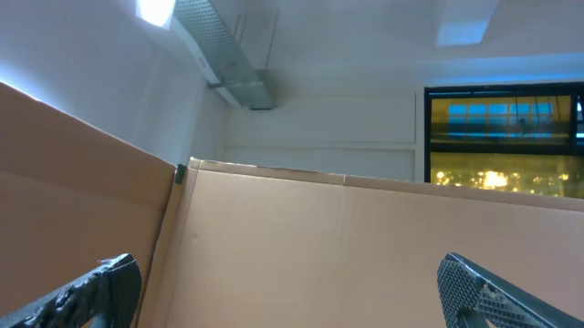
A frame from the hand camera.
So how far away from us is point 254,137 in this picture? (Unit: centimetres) About 296.8 centimetres
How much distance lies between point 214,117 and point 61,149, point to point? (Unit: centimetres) About 235.2 centimetres
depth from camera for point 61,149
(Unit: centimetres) About 59.7 centimetres
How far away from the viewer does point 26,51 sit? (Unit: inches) About 71.4 inches
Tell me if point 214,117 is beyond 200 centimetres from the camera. Yes
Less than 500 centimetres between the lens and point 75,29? Yes
